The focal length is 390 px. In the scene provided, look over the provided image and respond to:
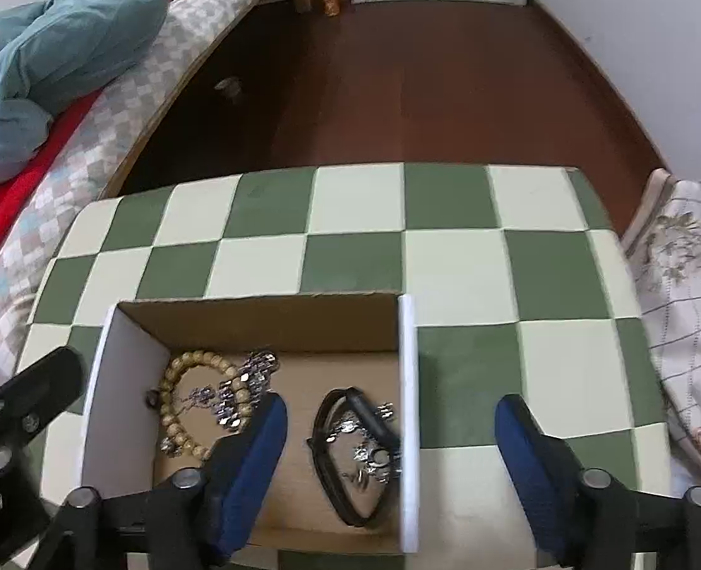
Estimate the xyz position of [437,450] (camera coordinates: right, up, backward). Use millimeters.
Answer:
(50, -99, -213)

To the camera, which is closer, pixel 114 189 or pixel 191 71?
pixel 114 189

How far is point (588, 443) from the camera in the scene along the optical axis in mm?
197

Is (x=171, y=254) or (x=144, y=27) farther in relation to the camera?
(x=144, y=27)

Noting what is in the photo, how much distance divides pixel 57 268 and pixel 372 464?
1.274 ft

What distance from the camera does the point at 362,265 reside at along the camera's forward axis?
11.34 inches

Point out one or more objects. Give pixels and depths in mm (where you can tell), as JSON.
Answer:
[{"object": "black band bracelet", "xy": [352, 455]}, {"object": "shallow open cardboard box", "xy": [409, 427], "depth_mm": 155}]

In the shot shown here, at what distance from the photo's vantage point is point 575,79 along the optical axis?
1191mm

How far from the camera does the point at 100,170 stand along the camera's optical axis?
1.553 ft

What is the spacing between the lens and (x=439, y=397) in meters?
0.230

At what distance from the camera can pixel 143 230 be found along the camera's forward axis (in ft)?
1.139

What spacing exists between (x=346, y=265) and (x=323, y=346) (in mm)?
72

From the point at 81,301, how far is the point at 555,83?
1.542m

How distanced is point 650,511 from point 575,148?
1197mm

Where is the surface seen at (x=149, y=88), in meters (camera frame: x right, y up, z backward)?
(-0.374, 0.357, -0.576)

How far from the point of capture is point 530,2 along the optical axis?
157.6 centimetres

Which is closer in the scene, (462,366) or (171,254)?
(462,366)

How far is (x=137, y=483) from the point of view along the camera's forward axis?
205 mm
